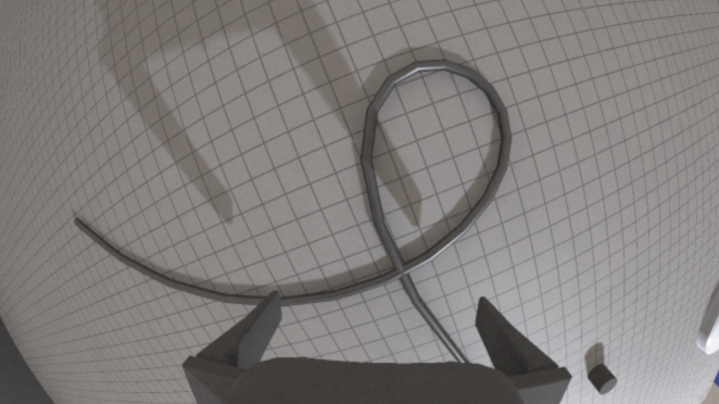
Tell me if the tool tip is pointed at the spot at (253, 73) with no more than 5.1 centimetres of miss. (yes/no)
No.
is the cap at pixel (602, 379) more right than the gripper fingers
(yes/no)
Yes.
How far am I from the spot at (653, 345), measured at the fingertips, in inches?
Around 10.0 inches to the spot at (653, 345).
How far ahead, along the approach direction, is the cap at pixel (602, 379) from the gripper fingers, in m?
About 0.016 metres along the axis.
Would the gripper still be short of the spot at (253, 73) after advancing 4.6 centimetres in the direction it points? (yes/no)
No.
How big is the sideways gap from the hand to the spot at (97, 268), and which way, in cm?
Best guess: 20.3 centimetres to the left.
